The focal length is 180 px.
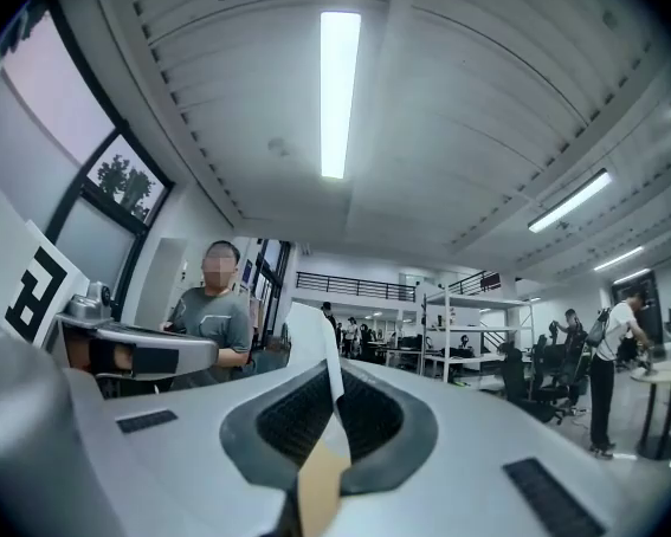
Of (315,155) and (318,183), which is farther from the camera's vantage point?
(318,183)

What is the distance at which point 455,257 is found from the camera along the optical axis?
277.7 centimetres

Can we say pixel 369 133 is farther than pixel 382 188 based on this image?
No

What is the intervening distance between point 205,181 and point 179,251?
1.009 metres

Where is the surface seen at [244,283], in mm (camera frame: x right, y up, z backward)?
(-1762, -282, -3239)

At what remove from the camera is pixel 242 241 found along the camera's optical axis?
3.043 meters

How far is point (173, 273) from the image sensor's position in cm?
121.9

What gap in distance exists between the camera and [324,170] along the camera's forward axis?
135.6 cm

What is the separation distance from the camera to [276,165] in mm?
1728

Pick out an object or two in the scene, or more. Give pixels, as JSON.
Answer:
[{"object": "tissue", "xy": [310, 340]}]

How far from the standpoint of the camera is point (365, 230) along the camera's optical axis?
2.761 m

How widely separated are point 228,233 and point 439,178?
2.987 m

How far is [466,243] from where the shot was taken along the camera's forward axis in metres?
2.356

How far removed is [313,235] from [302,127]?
1.579 m

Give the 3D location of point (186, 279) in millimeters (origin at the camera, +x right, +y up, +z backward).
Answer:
(-1340, -95, -1337)

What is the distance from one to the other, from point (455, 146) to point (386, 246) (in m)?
1.675

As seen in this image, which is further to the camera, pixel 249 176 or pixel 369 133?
pixel 249 176

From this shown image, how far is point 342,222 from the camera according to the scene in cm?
263.7
